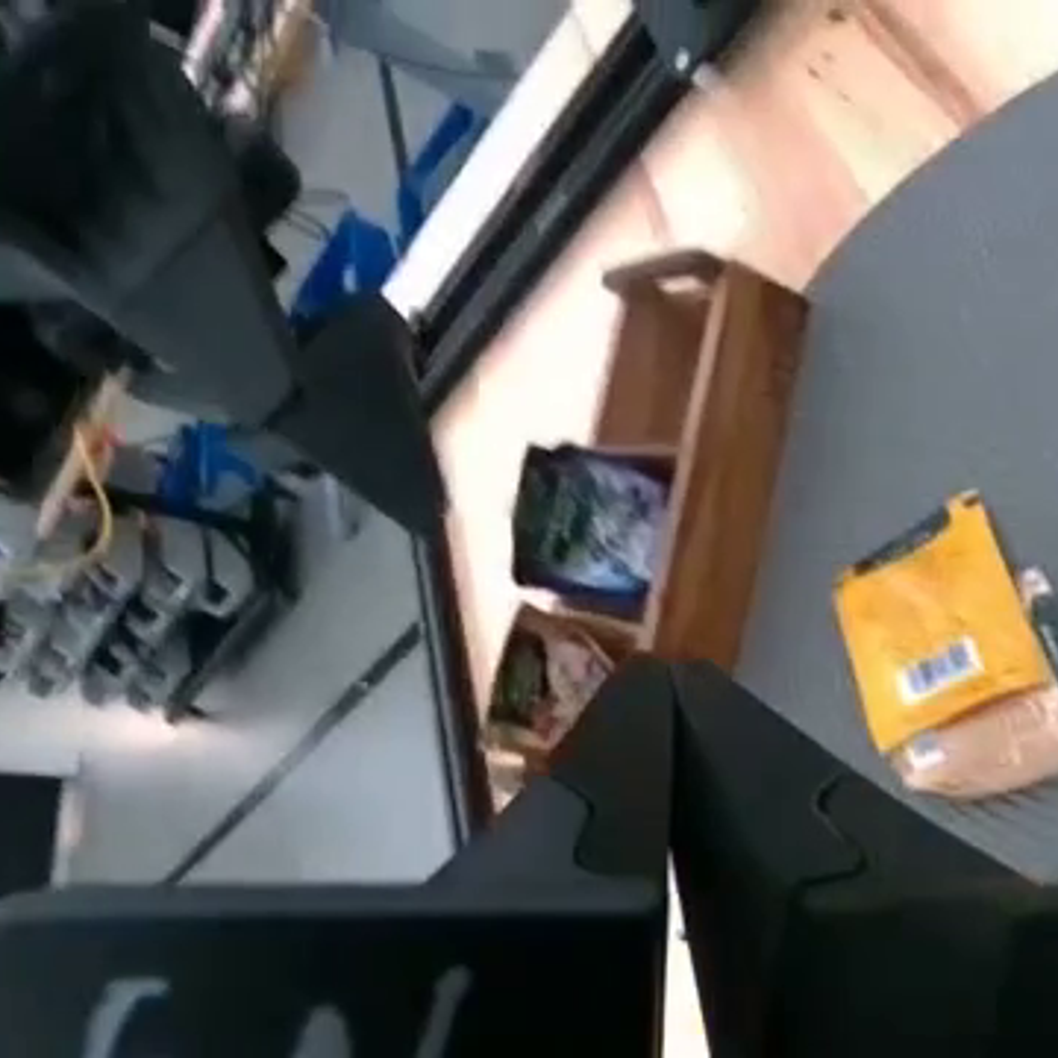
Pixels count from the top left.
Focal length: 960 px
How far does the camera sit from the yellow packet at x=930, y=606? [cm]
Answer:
33.3 cm
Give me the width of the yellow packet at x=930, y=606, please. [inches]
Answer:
2.5 in
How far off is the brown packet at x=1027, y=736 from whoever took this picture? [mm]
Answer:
297 mm
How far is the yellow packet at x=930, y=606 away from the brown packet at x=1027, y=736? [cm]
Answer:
5.5 cm
